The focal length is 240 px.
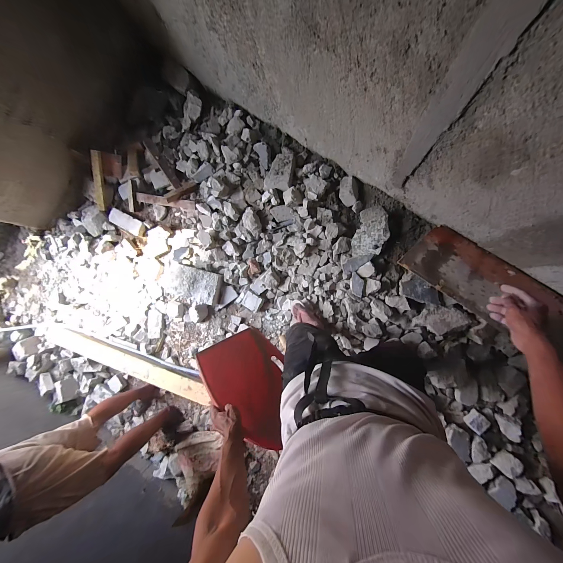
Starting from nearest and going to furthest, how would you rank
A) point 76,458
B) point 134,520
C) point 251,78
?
point 76,458 → point 251,78 → point 134,520

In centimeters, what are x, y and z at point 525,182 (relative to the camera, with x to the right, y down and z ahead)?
(76.9, -31.2, 74.8)

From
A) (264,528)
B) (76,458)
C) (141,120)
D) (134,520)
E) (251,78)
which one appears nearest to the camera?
(264,528)

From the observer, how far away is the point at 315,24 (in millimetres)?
710

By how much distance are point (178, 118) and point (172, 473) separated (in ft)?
7.544

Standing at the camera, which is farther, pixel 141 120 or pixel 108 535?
pixel 141 120

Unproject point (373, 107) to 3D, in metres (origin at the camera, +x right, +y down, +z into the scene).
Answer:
(0.329, -0.625, 0.853)

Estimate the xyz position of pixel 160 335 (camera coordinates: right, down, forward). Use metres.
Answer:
(-0.810, 0.363, 1.587)

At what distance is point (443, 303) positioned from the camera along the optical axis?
1260 mm

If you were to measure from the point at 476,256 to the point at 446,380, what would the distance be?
64.3 cm

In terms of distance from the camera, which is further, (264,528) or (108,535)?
(108,535)

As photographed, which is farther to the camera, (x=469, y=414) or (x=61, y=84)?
(x=61, y=84)

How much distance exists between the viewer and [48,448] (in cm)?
91.5

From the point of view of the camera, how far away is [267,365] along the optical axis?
1.040 metres

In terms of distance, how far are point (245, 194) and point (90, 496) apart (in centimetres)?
188.0

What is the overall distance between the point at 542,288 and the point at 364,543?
1.516 meters

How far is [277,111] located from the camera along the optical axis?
128.0 cm

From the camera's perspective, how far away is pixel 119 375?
1577 mm

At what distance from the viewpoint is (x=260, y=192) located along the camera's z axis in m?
1.470

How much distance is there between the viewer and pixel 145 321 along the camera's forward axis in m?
1.585

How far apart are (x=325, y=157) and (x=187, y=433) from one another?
1.860m

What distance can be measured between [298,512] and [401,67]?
98.0 centimetres

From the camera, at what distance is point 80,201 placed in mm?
1688
